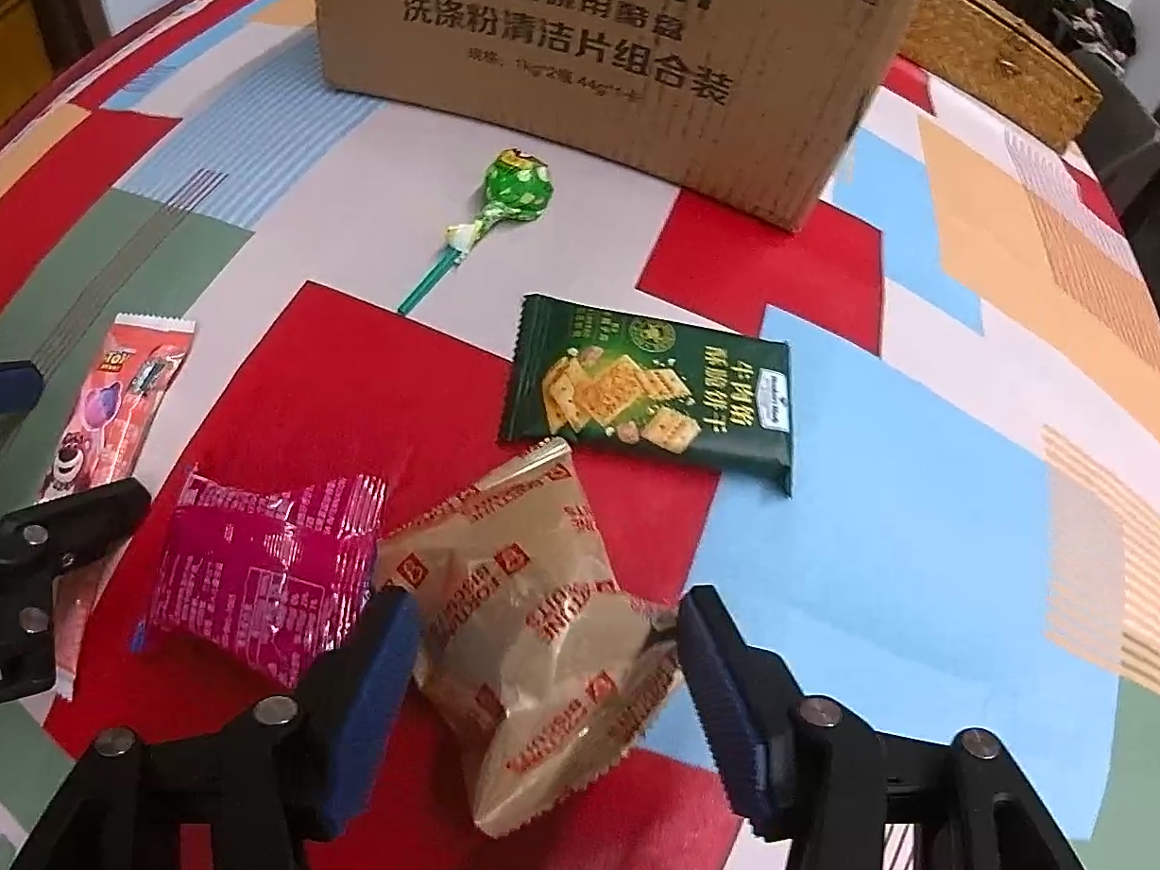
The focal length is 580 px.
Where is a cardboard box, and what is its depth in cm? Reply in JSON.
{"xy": [615, 9], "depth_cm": 15.7}
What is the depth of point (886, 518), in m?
0.164
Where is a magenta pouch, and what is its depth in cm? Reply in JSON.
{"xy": [270, 567], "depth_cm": 11.0}
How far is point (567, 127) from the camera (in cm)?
21.2
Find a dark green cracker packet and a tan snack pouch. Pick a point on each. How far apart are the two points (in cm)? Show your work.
Dark green cracker packet: at (648, 387), depth ~ 16.3 cm
Tan snack pouch: at (539, 642), depth ~ 10.7 cm
Difference in the image plane ~ 6.2 cm
Depth difference = 16.3 - 10.7 = 5.6 cm
Total distance = sqrt(difference in the image plane**2 + depth difference**2) = sqrt(6.2**2 + 5.6**2) = 8.4 cm
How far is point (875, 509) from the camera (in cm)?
16.5
